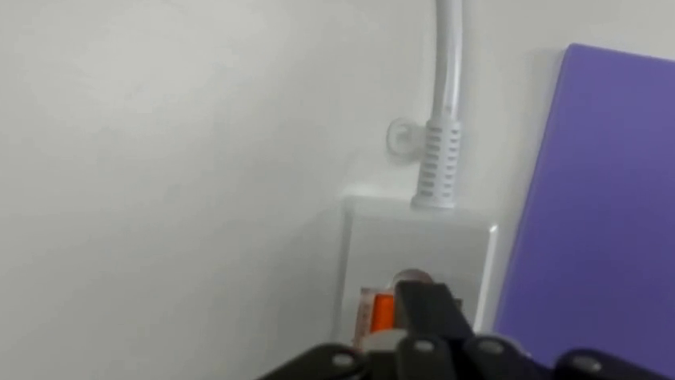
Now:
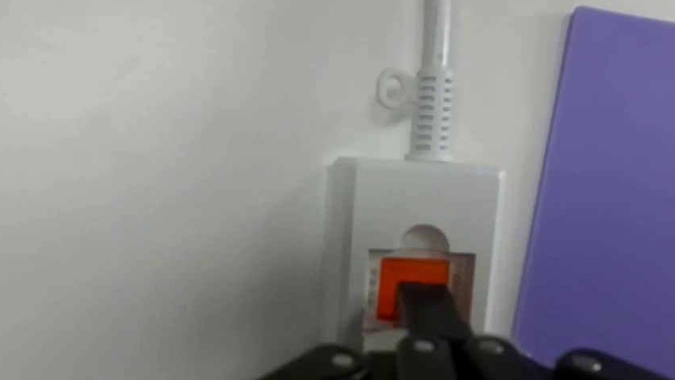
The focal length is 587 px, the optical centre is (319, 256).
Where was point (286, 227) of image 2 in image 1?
[297, 253]
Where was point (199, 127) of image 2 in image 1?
[226, 160]
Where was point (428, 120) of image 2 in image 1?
[433, 168]
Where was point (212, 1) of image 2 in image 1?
[243, 49]
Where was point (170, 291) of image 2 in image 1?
[194, 301]
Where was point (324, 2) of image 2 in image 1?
[344, 51]
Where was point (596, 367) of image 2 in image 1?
on the gripper
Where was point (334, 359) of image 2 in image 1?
on the gripper
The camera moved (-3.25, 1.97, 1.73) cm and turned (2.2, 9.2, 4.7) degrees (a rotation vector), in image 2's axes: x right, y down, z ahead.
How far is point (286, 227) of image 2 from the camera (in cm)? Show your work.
In image 1: (297, 253)
Lens distortion: small
With the camera's turn undone = (297, 253) rotated by (-2.2, -9.2, -4.7) degrees = (202, 282)
Shift in x = 202 − 286 = -84 px
Pixels from centre = 202 − 319 = -117 px
Depth = (focal length × move right − pixels from centre × move ahead) ÷ shift = (587 × (-3.25) − (-117) × 1.73) ÷ (-84) = (-1907.75 − (-202.41)) ÷ (-84) = -1705.34 ÷ (-84) = 20.3 cm
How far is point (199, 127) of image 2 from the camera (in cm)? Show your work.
In image 1: (226, 160)
Lens distortion: small
With the camera's turn undone = (226, 160) rotated by (-2.2, -9.2, -4.7) degrees = (120, 192)
Shift in x = 120 − 199 = -79 px
Pixels from centre = 120 − 319 = -199 px
Depth = (focal length × move right − pixels from centre × move ahead) ÷ shift = (587 × (-3.25) − (-199) × 1.73) ÷ (-79) = (-1907.75 − (-344.27)) ÷ (-79) = -1563.48 ÷ (-79) = 19.8 cm
